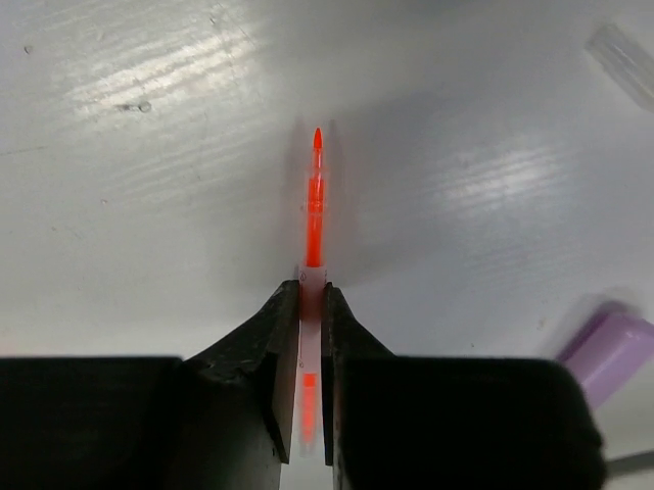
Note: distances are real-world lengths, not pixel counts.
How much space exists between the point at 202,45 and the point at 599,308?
187mm

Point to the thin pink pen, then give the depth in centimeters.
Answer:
[315, 204], 13.7 centimeters

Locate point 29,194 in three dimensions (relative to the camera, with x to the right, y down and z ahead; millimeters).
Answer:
(-103, -19, 138)

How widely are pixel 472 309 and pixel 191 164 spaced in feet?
0.413

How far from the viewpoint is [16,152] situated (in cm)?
13.1

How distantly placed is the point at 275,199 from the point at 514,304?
0.110 metres

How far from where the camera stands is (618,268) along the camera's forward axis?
0.544 ft

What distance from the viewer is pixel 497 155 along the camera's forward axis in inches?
5.57

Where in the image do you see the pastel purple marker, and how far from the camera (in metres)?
(613, 352), 0.166 metres

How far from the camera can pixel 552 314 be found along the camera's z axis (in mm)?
174

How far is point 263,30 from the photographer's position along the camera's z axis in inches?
4.74

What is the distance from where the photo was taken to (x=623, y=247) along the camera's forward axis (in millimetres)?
161

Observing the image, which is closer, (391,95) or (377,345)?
(377,345)

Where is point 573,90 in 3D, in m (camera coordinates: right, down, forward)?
(0.083, -0.053, 0.133)

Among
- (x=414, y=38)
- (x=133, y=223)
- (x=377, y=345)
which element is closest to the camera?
(x=377, y=345)

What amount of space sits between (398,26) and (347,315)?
8.9 centimetres

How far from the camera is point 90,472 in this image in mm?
28

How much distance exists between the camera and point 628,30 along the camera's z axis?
126 mm

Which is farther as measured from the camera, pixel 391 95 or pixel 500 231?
pixel 500 231
